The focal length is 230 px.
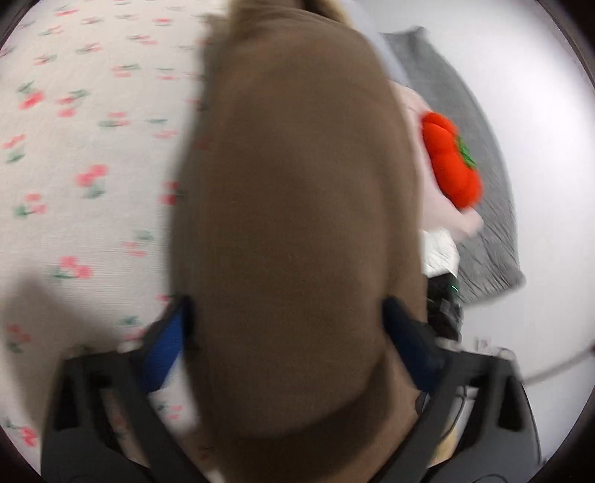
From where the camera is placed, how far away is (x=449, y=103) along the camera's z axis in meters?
0.868

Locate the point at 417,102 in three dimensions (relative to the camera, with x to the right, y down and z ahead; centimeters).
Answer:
(43.0, -45.2, 58.3)

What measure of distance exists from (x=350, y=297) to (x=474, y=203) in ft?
2.526

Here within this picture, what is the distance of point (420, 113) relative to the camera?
57.7cm

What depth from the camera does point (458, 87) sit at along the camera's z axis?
2.748 ft

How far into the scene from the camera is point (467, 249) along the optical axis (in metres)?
0.813

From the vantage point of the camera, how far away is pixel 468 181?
0.537 meters

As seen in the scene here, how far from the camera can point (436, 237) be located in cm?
48.7

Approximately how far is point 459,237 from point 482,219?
15.64 inches

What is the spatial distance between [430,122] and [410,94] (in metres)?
0.122

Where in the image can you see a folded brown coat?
(297, 185)

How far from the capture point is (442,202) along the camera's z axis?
1.751 feet

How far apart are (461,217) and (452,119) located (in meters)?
0.708

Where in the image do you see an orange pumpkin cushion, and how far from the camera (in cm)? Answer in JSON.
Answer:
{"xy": [450, 163], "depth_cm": 52.9}

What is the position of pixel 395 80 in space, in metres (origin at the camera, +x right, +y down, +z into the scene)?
(0.369, -0.544, 0.596)

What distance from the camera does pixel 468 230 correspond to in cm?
59.5

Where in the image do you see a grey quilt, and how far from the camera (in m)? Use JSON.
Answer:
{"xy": [464, 111], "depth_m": 0.831}

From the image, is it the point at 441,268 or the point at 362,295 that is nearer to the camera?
the point at 362,295
